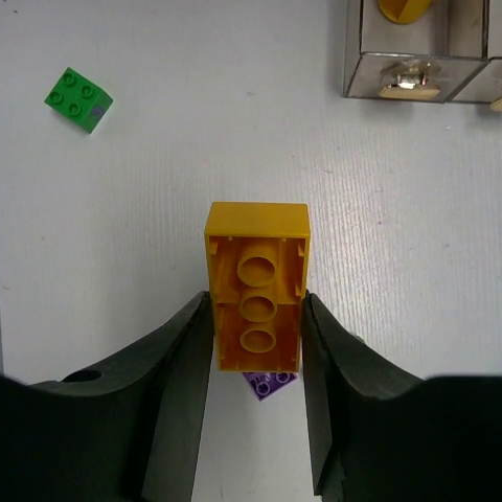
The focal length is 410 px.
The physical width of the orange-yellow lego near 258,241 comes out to 3 cm.
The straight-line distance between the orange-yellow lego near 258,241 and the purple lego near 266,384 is 19 cm.
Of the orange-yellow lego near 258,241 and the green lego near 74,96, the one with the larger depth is the green lego.
